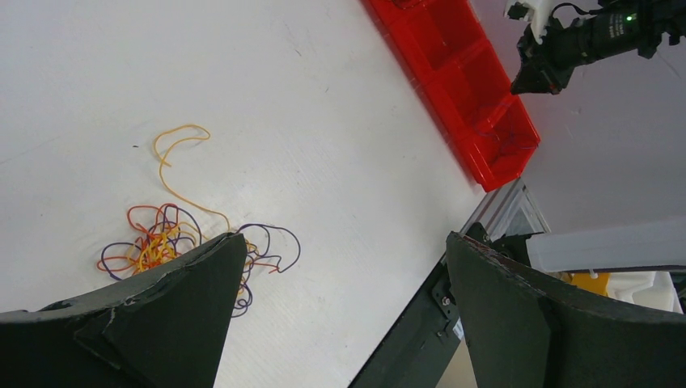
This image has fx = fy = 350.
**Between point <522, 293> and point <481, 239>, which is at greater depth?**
Point <481, 239>

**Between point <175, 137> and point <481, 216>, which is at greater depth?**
Point <481, 216>

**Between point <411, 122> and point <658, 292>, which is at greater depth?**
Point <658, 292>

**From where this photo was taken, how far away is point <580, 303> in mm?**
Roughly 73 millimeters

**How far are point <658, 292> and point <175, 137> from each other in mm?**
Roughly 976 millimeters

